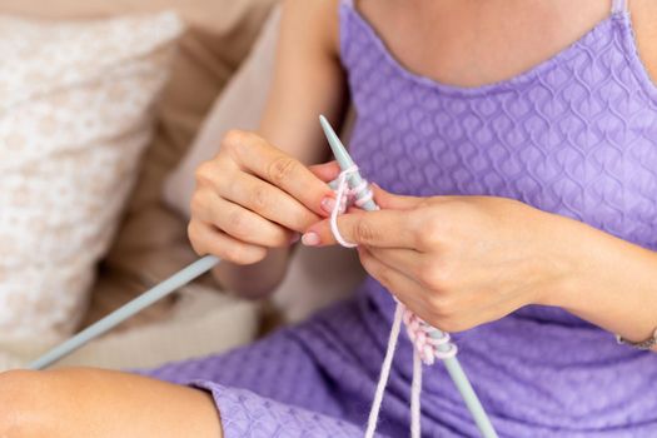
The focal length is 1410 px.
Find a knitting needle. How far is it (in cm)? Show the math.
Pixel: (125, 310)
Endpoints: (28, 368), (215, 258)
Apparent size = sqrt((215 - 28)^2 + (368 - 258)^2) = 217 px
Physical size: about 14.0 cm
Distance = focal length * physical size / apparent size = 1410 * 14.0 / 217 = 91.0 cm
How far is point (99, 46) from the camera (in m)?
1.234
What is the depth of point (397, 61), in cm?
98.5
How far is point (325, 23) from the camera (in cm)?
104.9
